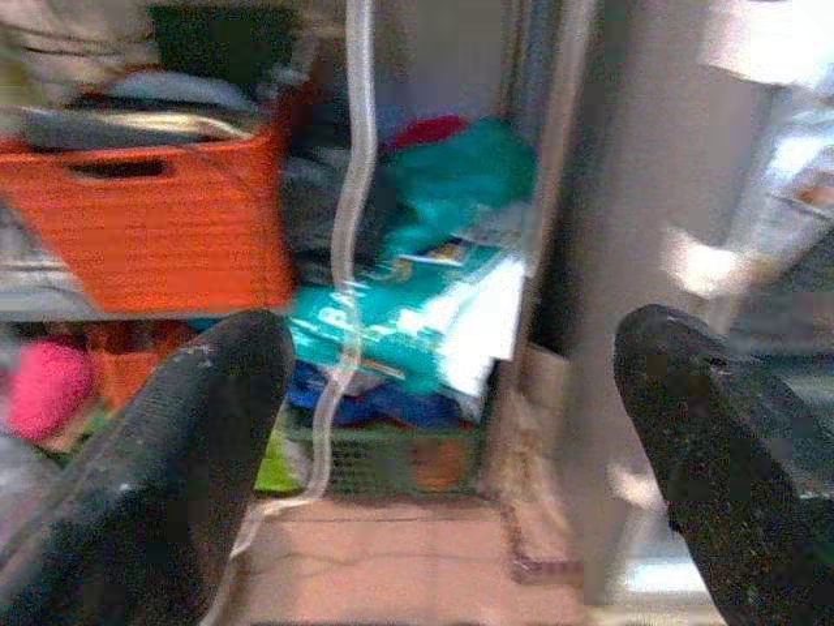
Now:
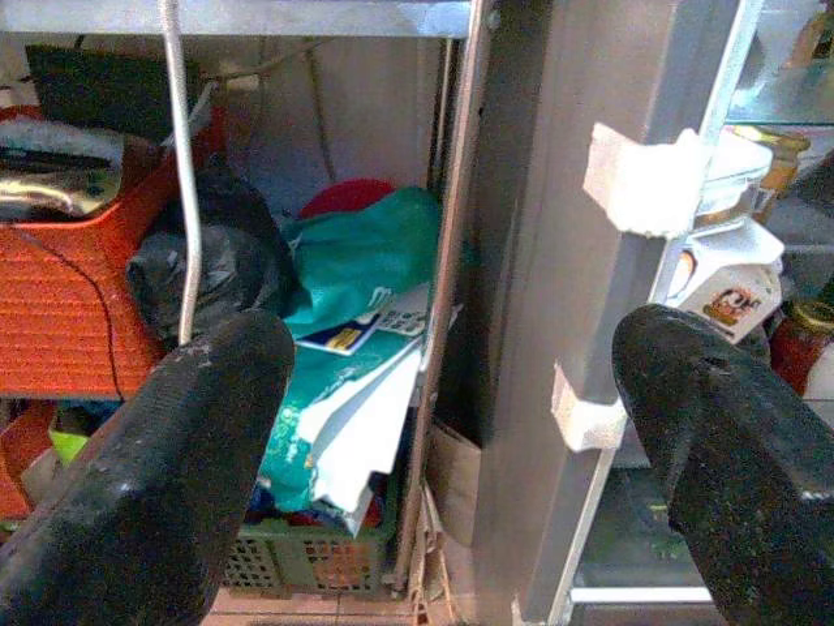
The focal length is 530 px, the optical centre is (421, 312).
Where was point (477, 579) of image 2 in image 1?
[561, 481]
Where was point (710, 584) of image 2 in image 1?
on the gripper
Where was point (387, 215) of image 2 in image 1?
[475, 144]
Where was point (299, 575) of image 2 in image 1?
[398, 480]
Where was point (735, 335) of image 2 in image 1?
[821, 218]
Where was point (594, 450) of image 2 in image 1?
[714, 298]
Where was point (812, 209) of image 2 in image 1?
out of view
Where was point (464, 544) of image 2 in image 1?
[545, 453]
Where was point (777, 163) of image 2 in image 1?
out of view
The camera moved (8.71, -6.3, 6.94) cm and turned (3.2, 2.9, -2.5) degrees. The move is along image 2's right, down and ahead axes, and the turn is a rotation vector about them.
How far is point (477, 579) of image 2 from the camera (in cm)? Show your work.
In image 1: (561, 481)
Lens distortion: small
Without the rotation = (561, 481) rotated by (-3.2, -2.9, 2.5) degrees = (527, 517)
Shift in y = 517 − 579 = -62 px
Pixels from centre = 517 − 312 = 205 px
Depth = (focal length × move down − pixels from centre × move ahead) ÷ shift = (530 × (-6.3) − 205 × 6.94) ÷ (-62) = (-3339 − 1422.7) ÷ (-62) = -4761.7 ÷ (-62) = 76.8 cm
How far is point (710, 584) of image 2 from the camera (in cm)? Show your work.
In image 1: it moves with the camera, so can't triangulate
Depth by eye ≈ 7.1 cm
